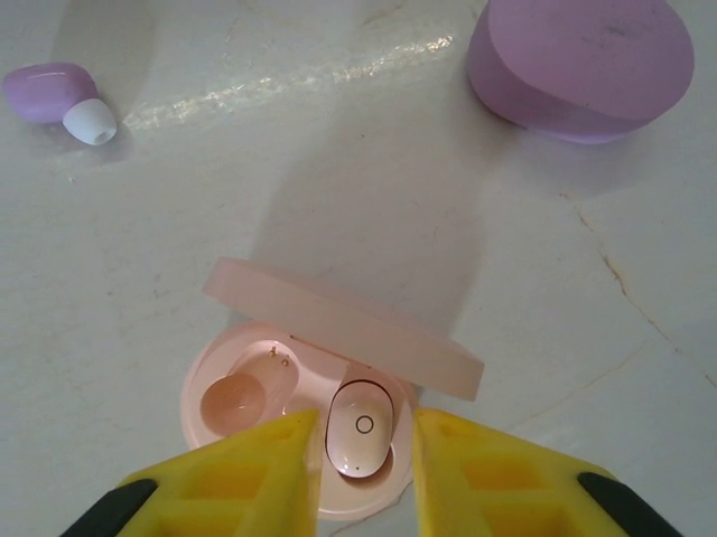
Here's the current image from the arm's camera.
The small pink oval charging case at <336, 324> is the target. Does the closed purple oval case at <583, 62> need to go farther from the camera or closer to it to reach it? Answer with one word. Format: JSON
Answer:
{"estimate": "closer"}
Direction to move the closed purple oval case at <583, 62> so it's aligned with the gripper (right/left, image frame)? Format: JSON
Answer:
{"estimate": "left"}
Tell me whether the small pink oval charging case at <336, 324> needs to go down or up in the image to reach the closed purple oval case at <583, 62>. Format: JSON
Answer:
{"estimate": "up"}
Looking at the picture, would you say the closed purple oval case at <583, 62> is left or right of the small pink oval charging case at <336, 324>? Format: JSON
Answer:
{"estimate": "right"}
